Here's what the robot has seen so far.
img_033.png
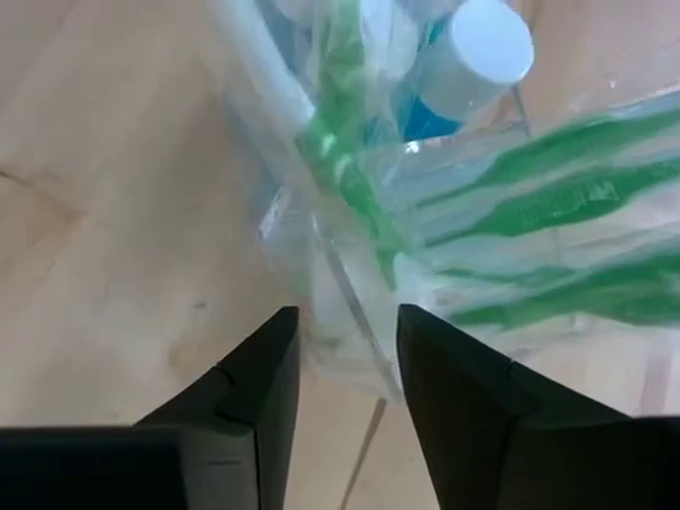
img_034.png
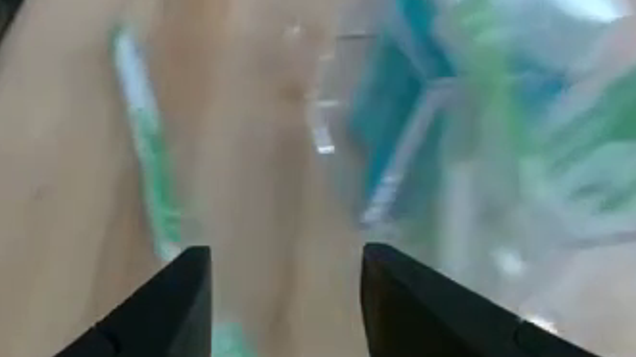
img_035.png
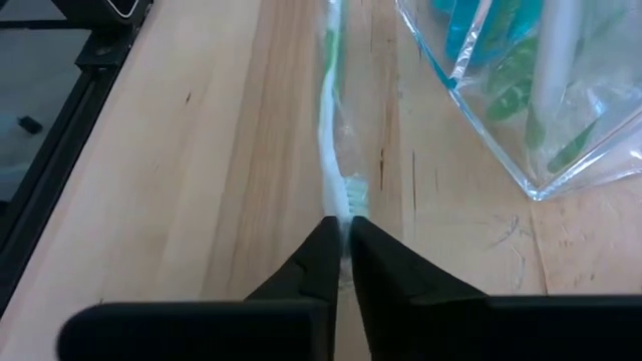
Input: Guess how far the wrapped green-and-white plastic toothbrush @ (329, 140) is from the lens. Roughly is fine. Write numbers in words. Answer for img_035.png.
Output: five inches
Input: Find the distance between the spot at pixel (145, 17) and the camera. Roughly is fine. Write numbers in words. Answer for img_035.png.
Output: seven inches
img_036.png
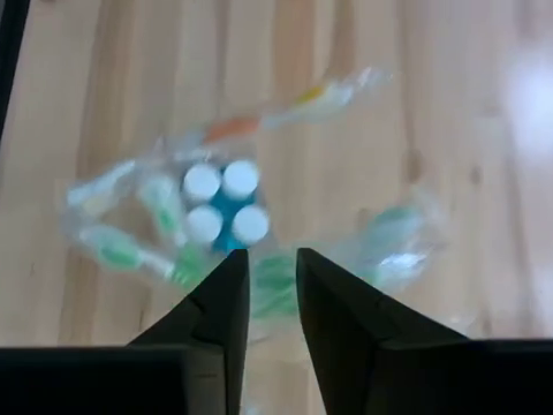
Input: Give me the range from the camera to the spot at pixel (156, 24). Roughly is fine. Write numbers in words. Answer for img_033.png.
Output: seven inches
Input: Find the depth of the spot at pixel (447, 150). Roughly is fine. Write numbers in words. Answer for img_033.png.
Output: eight inches
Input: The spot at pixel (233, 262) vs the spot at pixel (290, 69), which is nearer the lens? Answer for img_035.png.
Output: the spot at pixel (233, 262)
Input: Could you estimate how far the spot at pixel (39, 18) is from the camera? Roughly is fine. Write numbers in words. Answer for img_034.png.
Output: eleven inches
